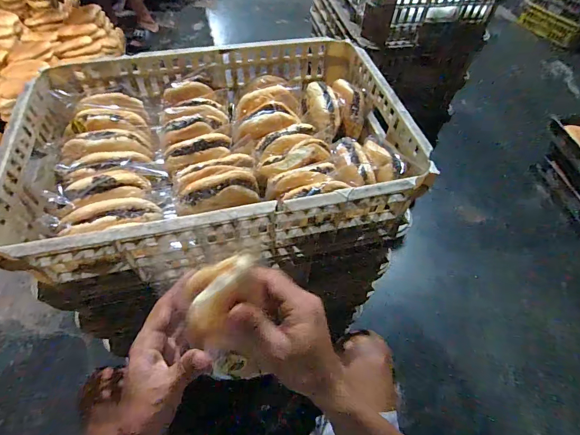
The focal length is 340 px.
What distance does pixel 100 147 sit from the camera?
0.57 metres

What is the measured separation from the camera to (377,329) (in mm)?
1161

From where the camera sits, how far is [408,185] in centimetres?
45.8

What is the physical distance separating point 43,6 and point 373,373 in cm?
257.3

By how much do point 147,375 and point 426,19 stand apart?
1063mm

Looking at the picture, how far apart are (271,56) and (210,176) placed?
318 millimetres

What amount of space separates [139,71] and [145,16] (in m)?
1.95

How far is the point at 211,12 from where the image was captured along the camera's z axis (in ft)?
7.55

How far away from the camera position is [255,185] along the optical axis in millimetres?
561

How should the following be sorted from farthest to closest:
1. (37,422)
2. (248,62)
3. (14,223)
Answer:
1. (37,422)
2. (248,62)
3. (14,223)

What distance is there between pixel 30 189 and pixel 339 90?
1.823ft

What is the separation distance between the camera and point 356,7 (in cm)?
100.1

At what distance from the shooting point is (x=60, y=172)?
0.55 meters

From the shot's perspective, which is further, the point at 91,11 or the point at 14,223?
the point at 91,11

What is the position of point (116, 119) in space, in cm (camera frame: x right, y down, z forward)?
(-32.5, -18.4, 63.9)

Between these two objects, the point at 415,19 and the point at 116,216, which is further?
the point at 415,19

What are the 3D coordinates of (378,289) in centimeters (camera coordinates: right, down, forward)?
(33.5, 27.5, 126.3)

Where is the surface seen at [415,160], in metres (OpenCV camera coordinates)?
(0.195, -0.087, 0.519)

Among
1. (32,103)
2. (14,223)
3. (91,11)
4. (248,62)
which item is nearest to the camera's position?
(14,223)

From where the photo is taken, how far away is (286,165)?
56.5 cm

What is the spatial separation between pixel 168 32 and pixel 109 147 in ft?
6.75

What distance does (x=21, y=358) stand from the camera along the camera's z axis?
971mm

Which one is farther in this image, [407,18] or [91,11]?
[91,11]
